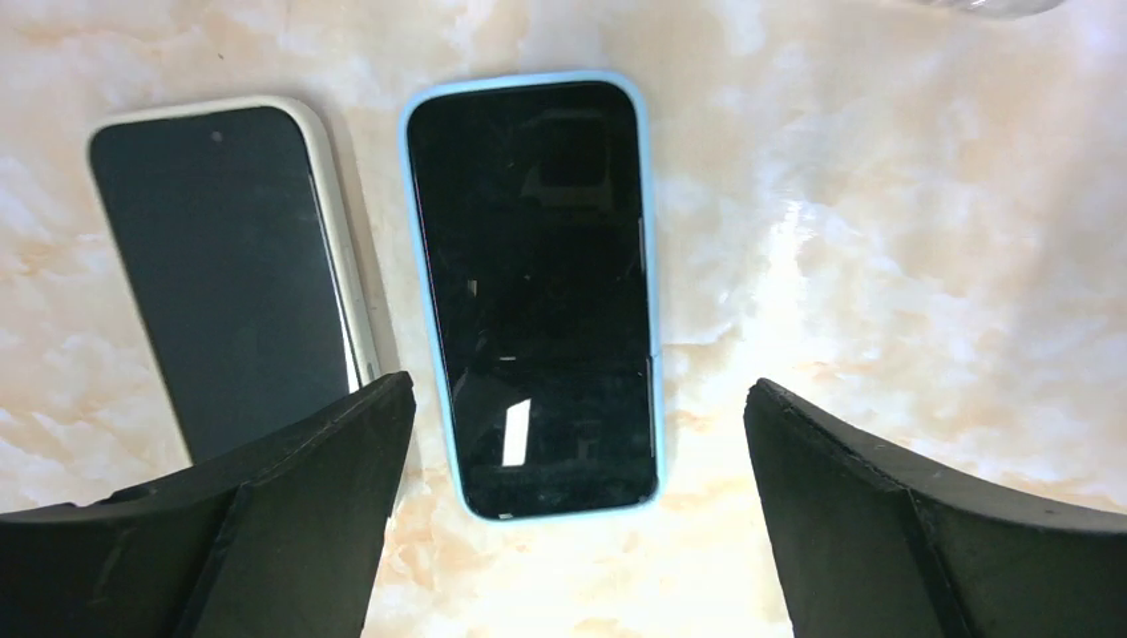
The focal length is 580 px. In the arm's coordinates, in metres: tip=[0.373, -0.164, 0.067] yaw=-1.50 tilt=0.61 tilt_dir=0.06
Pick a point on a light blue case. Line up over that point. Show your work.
Light blue case: at (532, 293)
Spot straight below the gripper: (572, 345)
Offset right in the picture ~ -0.013 m
Offset up in the picture ~ 0.018 m
Picture right, in the arm's axes = (cos(yaw), sin(yaw)) = (cos(-1.50), sin(-1.50)) = (0.071, -0.997)
Picture up, in the arm's axes = (-sin(yaw), cos(yaw)) = (0.997, 0.071)
Move = offset right * picture right + offset up * picture up = -0.013 * (0.071, -0.997) + 0.018 * (0.997, 0.071) = (0.017, 0.014) m
Goal = tip + move = (0.373, -0.164) + (0.017, 0.014) = (0.390, -0.150) m
Length of the move = sqrt(0.017**2 + 0.014**2) = 0.022 m
Lined up already (within 0.02 m)? 0.022 >= 0.02, so no
